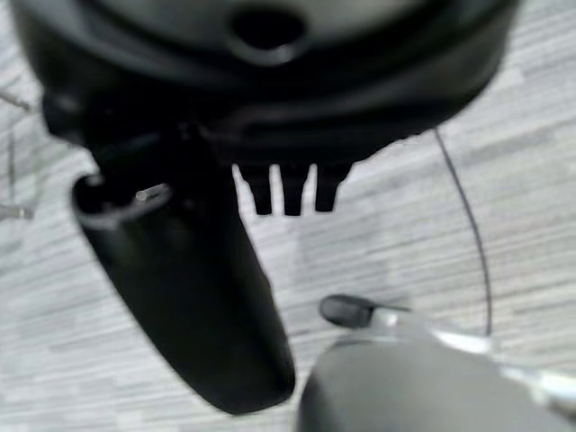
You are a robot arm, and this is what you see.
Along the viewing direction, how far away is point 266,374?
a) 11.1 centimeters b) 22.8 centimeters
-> a
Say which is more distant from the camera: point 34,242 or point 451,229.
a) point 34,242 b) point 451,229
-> a
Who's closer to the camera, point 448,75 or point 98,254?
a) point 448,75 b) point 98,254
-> a
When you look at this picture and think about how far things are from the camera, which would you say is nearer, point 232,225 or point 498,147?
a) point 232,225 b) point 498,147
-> a
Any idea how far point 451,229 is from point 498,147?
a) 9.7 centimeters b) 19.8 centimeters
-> b
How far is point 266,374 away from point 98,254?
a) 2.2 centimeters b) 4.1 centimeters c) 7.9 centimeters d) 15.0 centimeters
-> c
